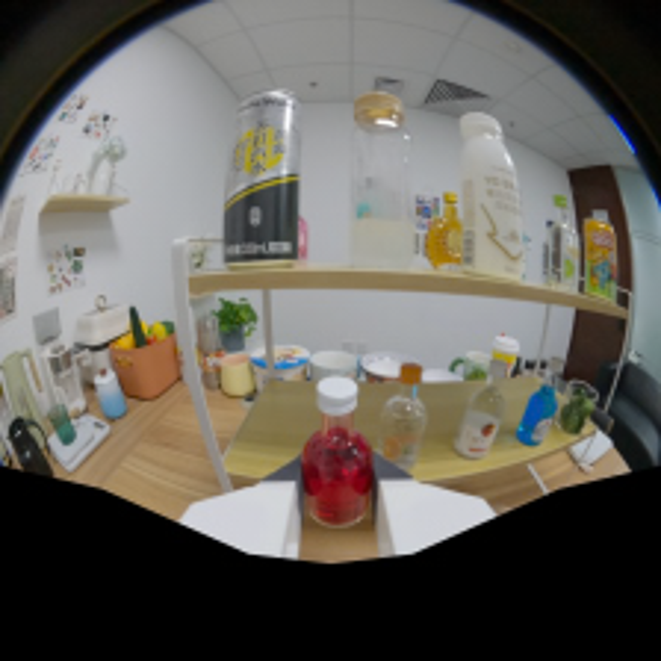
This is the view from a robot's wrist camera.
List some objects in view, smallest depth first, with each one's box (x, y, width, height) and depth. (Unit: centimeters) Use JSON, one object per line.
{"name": "white bottle", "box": [460, 112, 65, 168], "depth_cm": 14.1}
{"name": "black and yellow can", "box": [224, 89, 77, 180], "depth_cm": 14.3}
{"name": "clear glass jar", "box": [351, 91, 65, 178], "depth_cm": 15.2}
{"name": "clear glass bottle", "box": [378, 363, 50, 109], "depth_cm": 18.5}
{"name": "clear glass bottle", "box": [454, 360, 51, 100], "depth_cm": 18.8}
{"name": "blue bottle", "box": [516, 384, 42, 62], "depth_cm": 19.1}
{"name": "small amber bottle", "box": [425, 192, 38, 79], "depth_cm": 25.6}
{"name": "orange basket", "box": [109, 333, 71, 65], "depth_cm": 51.6}
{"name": "green potted plant", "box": [212, 298, 48, 53], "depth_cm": 135.3}

